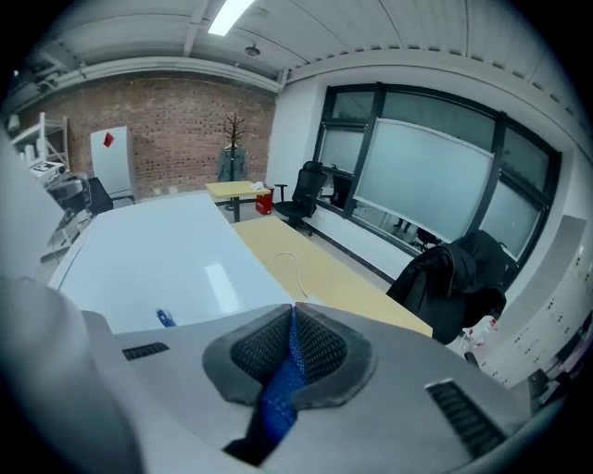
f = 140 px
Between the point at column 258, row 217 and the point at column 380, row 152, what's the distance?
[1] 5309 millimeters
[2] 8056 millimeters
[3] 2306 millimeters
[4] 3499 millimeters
[3]

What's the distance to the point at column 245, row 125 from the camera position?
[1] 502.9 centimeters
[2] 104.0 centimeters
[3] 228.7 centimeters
[3]

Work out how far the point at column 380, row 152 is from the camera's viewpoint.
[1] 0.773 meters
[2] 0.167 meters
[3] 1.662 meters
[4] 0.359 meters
[3]

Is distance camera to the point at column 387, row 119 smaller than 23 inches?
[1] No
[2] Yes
[1]

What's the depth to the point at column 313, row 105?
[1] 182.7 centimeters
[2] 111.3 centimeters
[1]

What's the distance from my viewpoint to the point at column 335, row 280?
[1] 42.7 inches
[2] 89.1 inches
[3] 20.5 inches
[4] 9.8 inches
[3]

